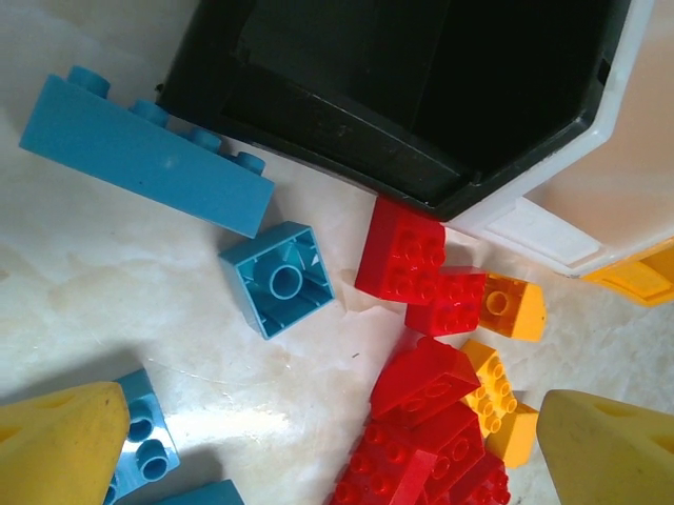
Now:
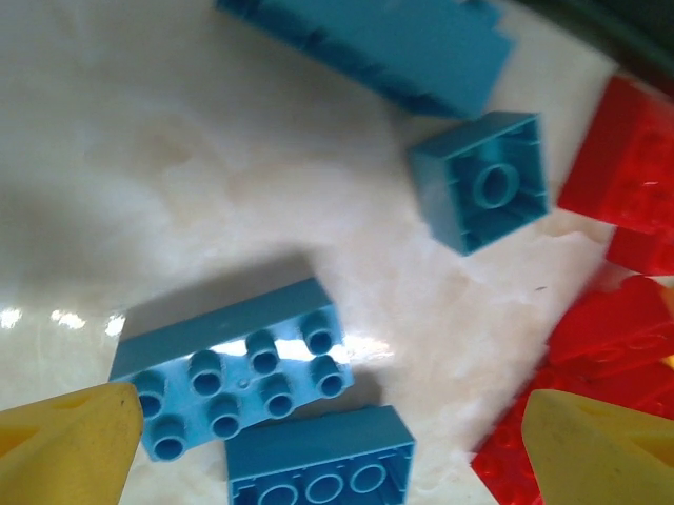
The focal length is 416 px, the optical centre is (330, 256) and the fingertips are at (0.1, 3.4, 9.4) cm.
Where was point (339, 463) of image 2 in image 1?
out of view
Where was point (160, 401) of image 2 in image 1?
out of view
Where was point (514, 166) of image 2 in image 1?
[297, 266]
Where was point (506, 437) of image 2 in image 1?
[344, 492]
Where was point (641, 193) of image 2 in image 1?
[409, 275]
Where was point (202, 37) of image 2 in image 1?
[18, 176]
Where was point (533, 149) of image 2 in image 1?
[314, 252]
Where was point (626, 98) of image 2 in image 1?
[387, 209]
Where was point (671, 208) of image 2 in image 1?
[431, 285]
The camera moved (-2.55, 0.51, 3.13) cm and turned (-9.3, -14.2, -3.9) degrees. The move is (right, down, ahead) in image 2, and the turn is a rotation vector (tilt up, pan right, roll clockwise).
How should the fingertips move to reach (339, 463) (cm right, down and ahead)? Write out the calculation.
Same point in image 1: out of view, so can't triangulate
Estimated depth ≈ 14.4 cm
Right of the camera = (x - centre x) · depth / focal length = (339 - 330) · 14.4 / 416 = 0.3 cm
Down from the camera = (y - centre y) · depth / focal length = (463 - 256) · 14.4 / 416 = 7.2 cm
Offset = (right, down, depth) - fingertips = (0.3, 7.2, 14.4) - (0.1, 3.4, 9.4) = (0.2, 3.8, 5.0) cm
If I closed now, would that point be between the fingertips? no
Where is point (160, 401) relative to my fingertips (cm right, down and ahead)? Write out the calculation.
Same point in image 1: out of view, so can't triangulate
Estimated depth ≈ 10.9 cm
Right of the camera = (x - centre x) · depth / focal length = (160 - 330) · 10.9 / 416 = -4.5 cm
Down from the camera = (y - centre y) · depth / focal length = (401 - 256) · 10.9 / 416 = 3.8 cm
Offset = (right, down, depth) - fingertips = (-4.5, 3.8, 10.9) - (0.1, 3.4, 9.4) = (-4.6, 0.4, 1.5) cm
If I closed now, would that point be between the fingertips? maybe
